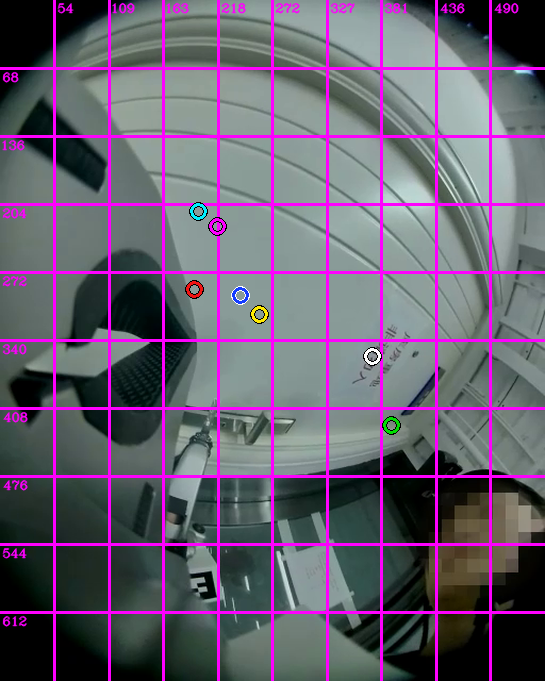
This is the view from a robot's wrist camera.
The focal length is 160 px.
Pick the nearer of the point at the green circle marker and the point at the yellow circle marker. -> The point at the yellow circle marker.
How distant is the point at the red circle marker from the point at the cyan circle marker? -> 11.6 cm.
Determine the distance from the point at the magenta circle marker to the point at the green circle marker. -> 100.5 cm.
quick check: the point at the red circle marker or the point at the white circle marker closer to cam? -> The point at the red circle marker.
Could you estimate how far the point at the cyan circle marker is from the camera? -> 17.9 cm.
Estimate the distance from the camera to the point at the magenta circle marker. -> 19.5 cm.
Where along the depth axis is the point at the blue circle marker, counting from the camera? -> 25.1 cm.
